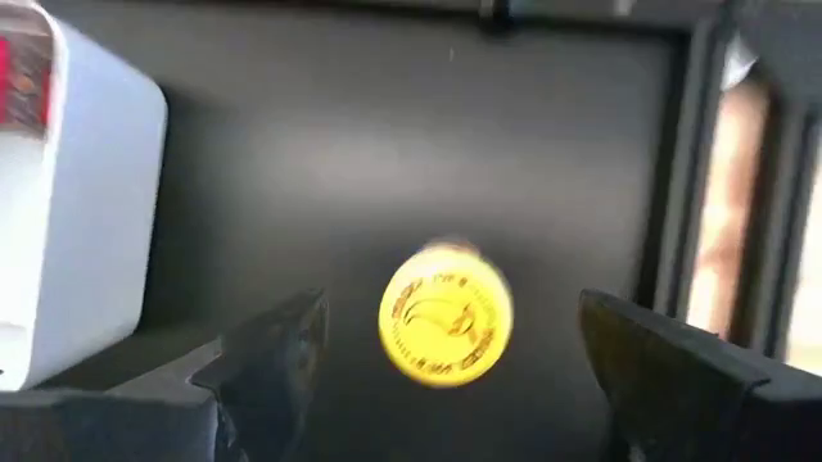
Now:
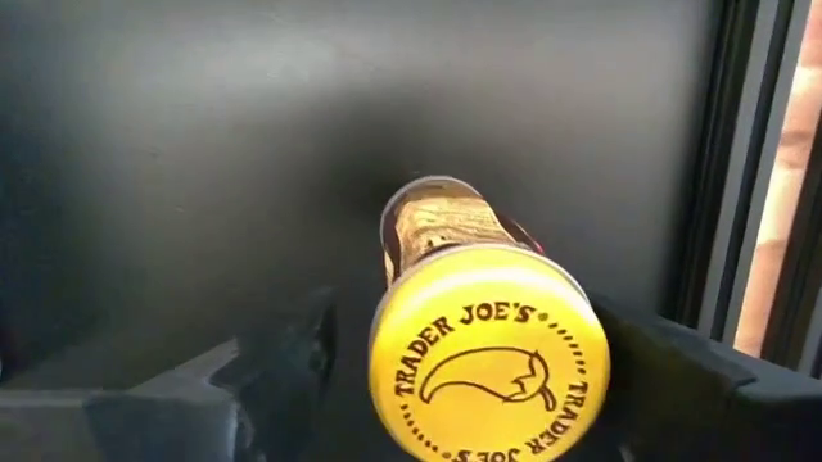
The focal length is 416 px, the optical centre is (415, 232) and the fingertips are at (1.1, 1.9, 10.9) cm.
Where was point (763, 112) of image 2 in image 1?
[683, 225]
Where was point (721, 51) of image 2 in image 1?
[661, 194]
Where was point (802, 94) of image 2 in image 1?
[722, 226]
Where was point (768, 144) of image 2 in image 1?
[693, 254]
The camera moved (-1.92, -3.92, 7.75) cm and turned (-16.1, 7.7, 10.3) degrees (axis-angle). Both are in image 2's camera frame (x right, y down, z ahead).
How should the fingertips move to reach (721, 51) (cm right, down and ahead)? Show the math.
Match in image 1: (661, 194)
Lens distortion: small
Without the rotation = (661, 194) rotated by (16.1, -7.7, -10.3) degrees = (586, 37)
Disparity in x = 586 - 721 = -135 px
Pixels from centre = 586 - 415 = 171 px
Depth = (focal length × move right - pixels from centre × move ahead) / disparity = (416 × (-1.92) - 171 × 7.75) / (-135) = (-798.72 - 1325.25) / (-135) = -2123.97 / (-135) = 15.7 cm
Right of the camera ≈ 11.7 cm
Down from the camera ≈ -7.0 cm
Offset = (right, down, depth) - fingertips = (11.7, -7.0, 15.7) - (1.1, 1.9, 10.9) = (10.6, -8.9, 4.8) cm
If I closed now, would that point be between the fingertips? no
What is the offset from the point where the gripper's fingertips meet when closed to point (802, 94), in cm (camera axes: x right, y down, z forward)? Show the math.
Match in image 1: (722, 226)
Lens distortion: small
Without the rotation = (722, 226) rotated by (16.1, -7.7, -10.3) degrees = (642, 62)
Disparity in x = 642 - 802 = -160 px
Pixels from centre = 642 - 415 = 227 px
Depth = (focal length × move right - pixels from centre × move ahead) / disparity = (416 × (-1.92) - 227 × 7.75) / (-160) = (-798.72 - 1759.25) / (-160) = -2557.97 / (-160) = 16.0 cm
Right of the camera ≈ 15.1 cm
Down from the camera ≈ -5.4 cm
Offset = (right, down, depth) - fingertips = (15.1, -5.4, 16.0) - (1.1, 1.9, 10.9) = (14.0, -7.3, 5.1) cm
If I closed now, would that point be between the fingertips? no
